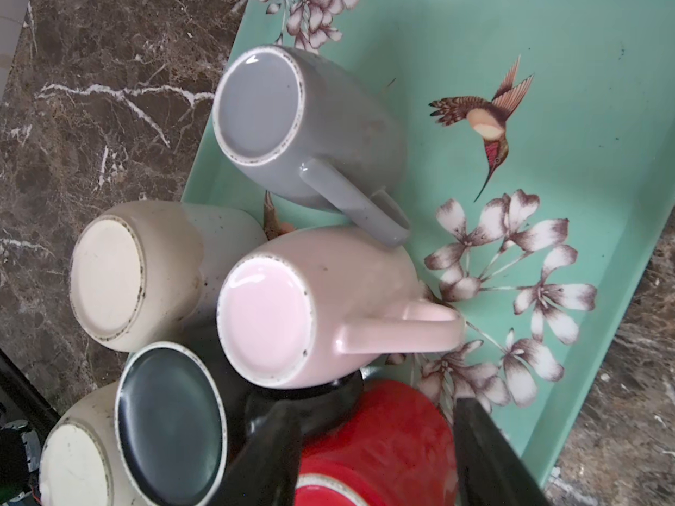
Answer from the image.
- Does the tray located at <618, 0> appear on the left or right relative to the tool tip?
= right
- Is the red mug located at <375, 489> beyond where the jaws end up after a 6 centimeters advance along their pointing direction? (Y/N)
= N
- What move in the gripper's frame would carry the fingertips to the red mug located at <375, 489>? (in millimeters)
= 1 to the left, 80 down, 27 forward
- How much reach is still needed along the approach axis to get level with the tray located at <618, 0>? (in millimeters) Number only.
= 172
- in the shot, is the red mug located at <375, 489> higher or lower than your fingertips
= lower
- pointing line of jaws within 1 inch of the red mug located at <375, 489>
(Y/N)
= N
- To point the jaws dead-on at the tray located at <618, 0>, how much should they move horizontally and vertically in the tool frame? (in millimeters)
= 135 to the right, 96 up
